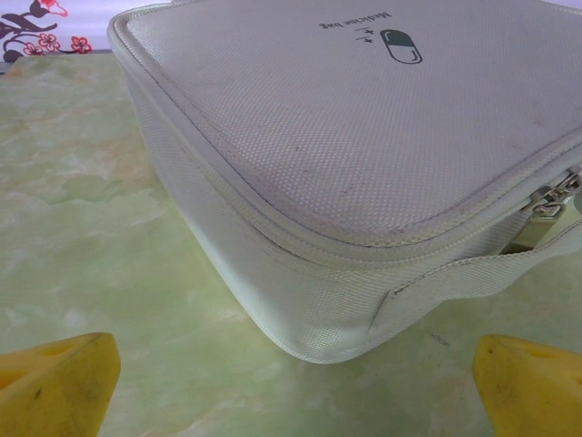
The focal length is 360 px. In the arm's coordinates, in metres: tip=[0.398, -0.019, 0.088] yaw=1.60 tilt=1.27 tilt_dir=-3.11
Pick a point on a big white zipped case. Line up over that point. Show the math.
Big white zipped case: pixel (363, 164)
Spot straight below the gripper: (291, 413)
Offset right in the picture ≈ 0.020 m
Offset up in the picture ≈ 0.046 m
Picture right, in the arm's axes = (cos(yaw), sin(yaw)) = (cos(1.60), sin(1.60)) = (-0.029, 1.000)
Picture up, in the arm's axes = (-sin(yaw), cos(yaw)) = (-1.000, -0.029)
Move = offset right × picture right + offset up × picture up = 0.020 × (-0.029, 1.000) + 0.046 × (-1.000, -0.029) = (-0.047, 0.019) m
New position = tip + move = (0.398, -0.019) + (-0.047, 0.019) = (0.351, 0.000) m
Distance to move = √((-0.047)² + 0.019²) = 0.051 m
Already lined up (within 0.02 m)? 0.051 ≥ 0.02, so no
